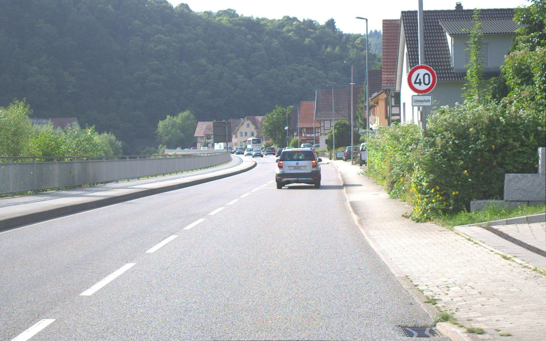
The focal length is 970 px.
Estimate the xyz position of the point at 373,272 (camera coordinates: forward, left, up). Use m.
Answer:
(12.43, -1.30, -1.34)

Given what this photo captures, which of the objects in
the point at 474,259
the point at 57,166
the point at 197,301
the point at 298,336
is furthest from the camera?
the point at 57,166

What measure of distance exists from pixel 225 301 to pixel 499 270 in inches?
146

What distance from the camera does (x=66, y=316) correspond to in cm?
902

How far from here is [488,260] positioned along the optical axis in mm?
12834

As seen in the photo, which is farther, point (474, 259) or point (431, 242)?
point (431, 242)

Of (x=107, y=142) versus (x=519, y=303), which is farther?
(x=107, y=142)

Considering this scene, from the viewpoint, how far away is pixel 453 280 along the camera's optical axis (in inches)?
438

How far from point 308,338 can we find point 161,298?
2538 millimetres

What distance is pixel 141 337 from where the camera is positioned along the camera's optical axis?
26.5 feet

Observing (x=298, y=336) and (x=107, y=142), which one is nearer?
(x=298, y=336)

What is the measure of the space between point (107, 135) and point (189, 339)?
102 ft

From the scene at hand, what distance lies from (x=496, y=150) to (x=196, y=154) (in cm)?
4725

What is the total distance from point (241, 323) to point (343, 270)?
393 cm

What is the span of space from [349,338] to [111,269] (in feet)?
17.6

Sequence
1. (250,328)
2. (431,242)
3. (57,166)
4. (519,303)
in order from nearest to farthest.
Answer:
1. (250,328)
2. (519,303)
3. (431,242)
4. (57,166)

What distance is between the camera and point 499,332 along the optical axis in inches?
310

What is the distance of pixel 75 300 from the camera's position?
10.0 metres

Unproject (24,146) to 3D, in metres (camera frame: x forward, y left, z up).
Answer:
(31.60, 8.02, 0.65)

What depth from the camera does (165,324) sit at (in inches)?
338

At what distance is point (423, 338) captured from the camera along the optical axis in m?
8.19

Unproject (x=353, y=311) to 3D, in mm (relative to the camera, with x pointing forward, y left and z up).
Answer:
(9409, -799, -1390)

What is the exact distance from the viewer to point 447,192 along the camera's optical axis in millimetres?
19089
